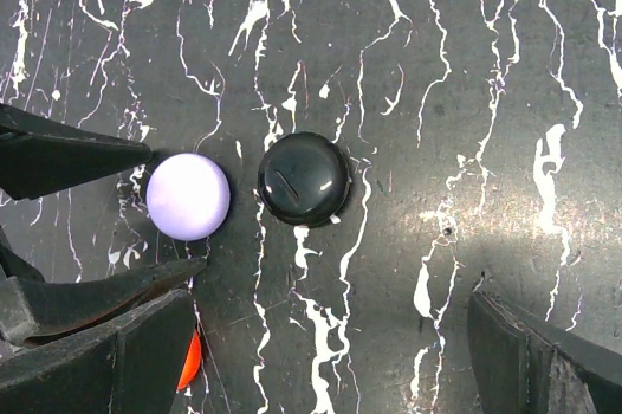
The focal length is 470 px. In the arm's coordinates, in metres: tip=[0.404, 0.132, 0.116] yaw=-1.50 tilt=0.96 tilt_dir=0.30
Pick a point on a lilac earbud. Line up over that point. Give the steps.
Lilac earbud: pixel (189, 189)
Going straight down, the gripper lands at: (392, 287)
Error right in the picture ≈ -0.108 m
Error up in the picture ≈ 0.053 m
Picture right, in the arm's axes = (cos(yaw), sin(yaw)) = (cos(-1.50), sin(-1.50)) = (0.071, -0.997)
Picture up, in the arm's axes = (-sin(yaw), cos(yaw)) = (0.997, 0.071)
Move = error right × picture right + error up × picture up = -0.108 × (0.071, -0.997) + 0.053 × (0.997, 0.071) = (0.045, 0.111) m
Goal = tip + move = (0.404, 0.132) + (0.045, 0.111) = (0.449, 0.243) m
Length of the move = √(0.045² + 0.111²) = 0.120 m
Lined up before moving (within 0.02 m)? 0.120 ≥ 0.02, so no
